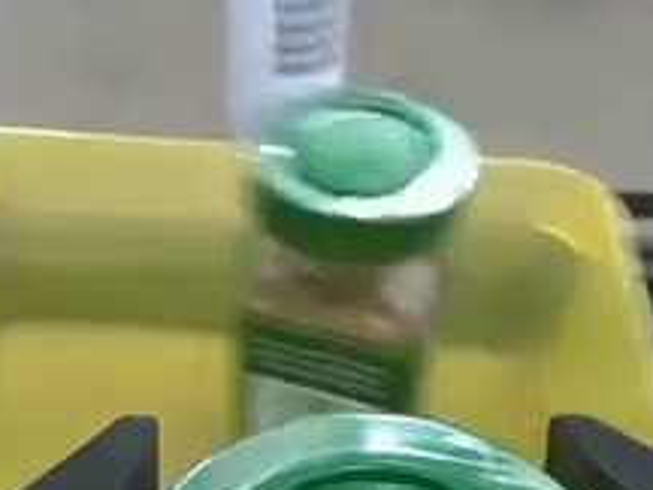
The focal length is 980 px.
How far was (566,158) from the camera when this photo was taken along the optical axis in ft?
6.181

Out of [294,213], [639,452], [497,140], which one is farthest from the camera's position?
[497,140]

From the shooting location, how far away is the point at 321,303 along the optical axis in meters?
0.201

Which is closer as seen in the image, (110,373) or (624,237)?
(624,237)

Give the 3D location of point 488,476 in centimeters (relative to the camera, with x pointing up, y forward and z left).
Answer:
(-2.1, 8.8, -1.4)

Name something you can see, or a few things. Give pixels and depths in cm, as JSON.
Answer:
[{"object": "yellow bin", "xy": [19, 310], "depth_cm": 29.6}]

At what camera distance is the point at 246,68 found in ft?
4.646

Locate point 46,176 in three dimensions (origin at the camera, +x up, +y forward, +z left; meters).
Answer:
(0.019, 0.273, 0.079)

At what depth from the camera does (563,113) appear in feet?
6.568

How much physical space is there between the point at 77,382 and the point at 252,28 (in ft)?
3.702

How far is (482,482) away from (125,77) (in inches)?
78.12

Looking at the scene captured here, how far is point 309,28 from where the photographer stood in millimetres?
1351

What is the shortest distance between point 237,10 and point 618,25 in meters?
1.217

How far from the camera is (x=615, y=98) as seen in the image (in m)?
2.051

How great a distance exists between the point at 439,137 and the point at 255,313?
0.174ft

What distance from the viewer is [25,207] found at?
0.278 m

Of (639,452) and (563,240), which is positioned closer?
(639,452)

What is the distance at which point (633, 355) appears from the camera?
228 millimetres
